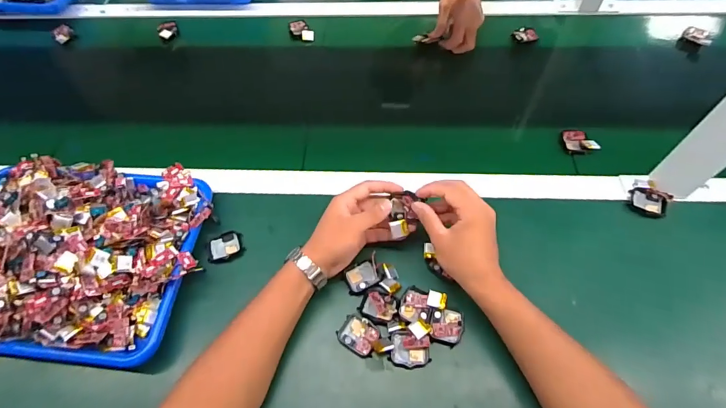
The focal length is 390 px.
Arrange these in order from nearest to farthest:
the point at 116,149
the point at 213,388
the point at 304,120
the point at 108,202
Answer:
the point at 213,388, the point at 108,202, the point at 116,149, the point at 304,120

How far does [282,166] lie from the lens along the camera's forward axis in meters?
0.806

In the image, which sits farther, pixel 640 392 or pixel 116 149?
pixel 116 149

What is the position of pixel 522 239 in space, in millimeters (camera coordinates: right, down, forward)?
(222, 49, 544)

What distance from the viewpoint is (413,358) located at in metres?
0.440

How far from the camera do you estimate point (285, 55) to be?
0.789 metres

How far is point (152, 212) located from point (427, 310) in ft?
1.203

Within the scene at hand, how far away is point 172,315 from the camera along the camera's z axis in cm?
47.2

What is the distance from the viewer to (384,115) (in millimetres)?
1096

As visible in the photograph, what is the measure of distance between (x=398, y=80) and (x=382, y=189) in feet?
2.600

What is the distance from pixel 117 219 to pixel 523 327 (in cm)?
47.5

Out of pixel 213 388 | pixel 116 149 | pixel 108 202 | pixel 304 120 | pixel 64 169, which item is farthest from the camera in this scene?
pixel 304 120

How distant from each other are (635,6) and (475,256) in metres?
0.656

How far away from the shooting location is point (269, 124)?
0.794 metres

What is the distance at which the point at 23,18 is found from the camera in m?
0.790

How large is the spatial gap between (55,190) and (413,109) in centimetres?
94.3

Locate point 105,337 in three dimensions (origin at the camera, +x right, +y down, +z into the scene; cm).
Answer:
(-28.8, 15.0, 43.6)

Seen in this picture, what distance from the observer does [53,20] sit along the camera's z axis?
2.601 ft

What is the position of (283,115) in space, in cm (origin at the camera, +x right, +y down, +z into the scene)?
(-16.4, -18.3, 80.3)

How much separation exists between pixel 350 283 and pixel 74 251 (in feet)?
1.055

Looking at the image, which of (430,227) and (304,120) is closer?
(430,227)

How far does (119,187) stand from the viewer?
0.497 meters

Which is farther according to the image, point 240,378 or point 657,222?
point 657,222
